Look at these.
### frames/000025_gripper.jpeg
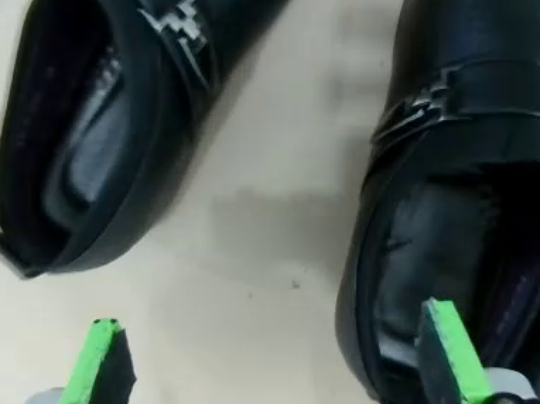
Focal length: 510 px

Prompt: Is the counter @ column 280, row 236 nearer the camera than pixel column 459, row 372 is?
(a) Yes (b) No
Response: (b)

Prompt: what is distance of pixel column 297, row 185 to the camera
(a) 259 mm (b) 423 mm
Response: (a)

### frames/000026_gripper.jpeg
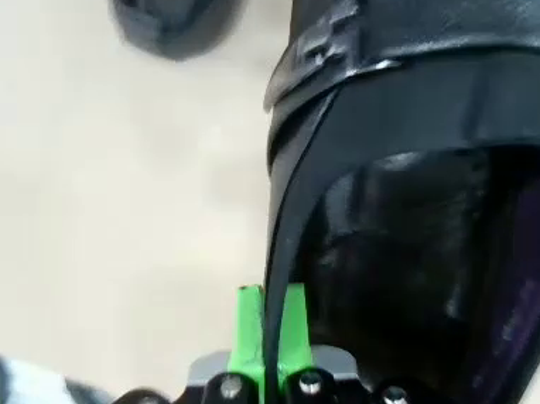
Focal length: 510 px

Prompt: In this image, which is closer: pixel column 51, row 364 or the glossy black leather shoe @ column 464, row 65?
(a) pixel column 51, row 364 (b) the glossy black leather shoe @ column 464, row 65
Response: (b)

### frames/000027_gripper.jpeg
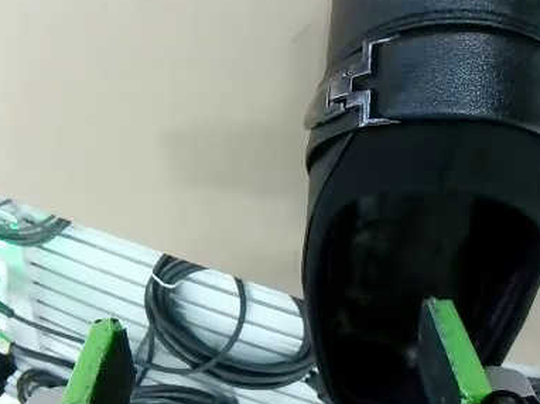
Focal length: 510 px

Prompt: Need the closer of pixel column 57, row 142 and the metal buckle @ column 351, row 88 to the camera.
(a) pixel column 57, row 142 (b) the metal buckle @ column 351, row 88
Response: (b)

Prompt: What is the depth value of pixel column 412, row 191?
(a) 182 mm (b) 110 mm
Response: (b)

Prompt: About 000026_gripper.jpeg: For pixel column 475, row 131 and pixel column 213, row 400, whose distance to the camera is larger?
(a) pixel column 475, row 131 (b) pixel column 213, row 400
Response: (b)

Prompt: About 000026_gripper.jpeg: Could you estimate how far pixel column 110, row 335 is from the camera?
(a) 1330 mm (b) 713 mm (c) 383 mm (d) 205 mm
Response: (c)

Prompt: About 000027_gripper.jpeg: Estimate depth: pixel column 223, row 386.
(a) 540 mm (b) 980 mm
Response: (a)

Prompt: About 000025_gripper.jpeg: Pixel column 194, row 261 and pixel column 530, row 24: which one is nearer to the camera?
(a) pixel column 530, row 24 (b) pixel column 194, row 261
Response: (a)

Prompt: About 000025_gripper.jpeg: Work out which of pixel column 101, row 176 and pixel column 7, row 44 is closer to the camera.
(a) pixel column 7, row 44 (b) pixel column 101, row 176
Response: (b)

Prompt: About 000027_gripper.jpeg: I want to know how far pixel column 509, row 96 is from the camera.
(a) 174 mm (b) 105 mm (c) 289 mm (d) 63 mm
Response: (b)

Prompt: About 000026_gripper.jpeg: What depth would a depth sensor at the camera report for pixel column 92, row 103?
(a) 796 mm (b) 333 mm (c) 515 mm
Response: (b)

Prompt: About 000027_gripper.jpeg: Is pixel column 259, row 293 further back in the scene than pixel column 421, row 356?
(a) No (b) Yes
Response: (b)

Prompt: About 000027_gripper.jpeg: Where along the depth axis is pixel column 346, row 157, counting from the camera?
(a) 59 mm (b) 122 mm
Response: (b)

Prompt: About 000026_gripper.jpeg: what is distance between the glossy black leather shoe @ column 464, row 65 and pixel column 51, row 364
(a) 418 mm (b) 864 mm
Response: (a)

